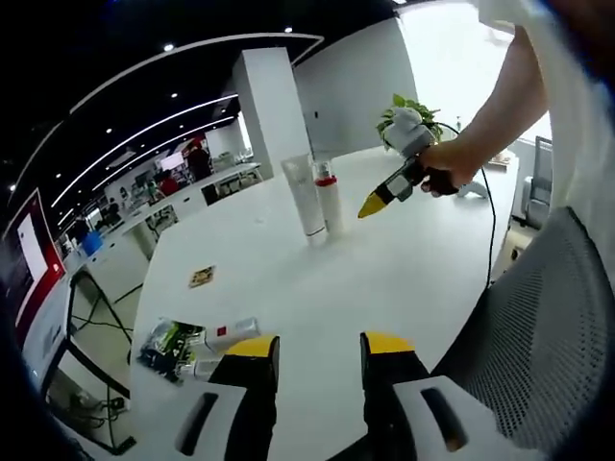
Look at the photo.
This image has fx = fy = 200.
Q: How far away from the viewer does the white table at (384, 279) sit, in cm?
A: It's about 30.8 cm away.
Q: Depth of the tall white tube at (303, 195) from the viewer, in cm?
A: 37.2 cm or so.
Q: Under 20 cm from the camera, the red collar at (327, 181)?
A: no
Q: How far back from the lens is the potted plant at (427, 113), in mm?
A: It's about 814 mm away.
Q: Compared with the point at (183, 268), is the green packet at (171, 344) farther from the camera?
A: no
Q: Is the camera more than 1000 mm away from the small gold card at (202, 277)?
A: no
